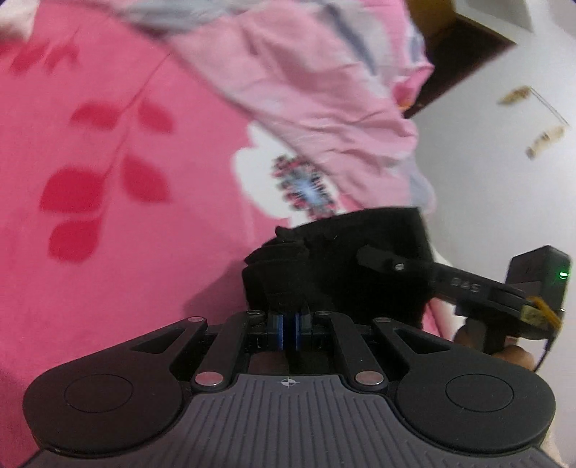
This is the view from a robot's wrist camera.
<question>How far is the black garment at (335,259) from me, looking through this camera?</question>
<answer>20.8 cm.</answer>
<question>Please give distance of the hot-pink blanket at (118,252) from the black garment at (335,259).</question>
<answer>15.6 cm.</answer>
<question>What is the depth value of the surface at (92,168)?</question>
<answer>15.6 cm.</answer>
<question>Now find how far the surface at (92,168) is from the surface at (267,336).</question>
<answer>16.9 cm.</answer>
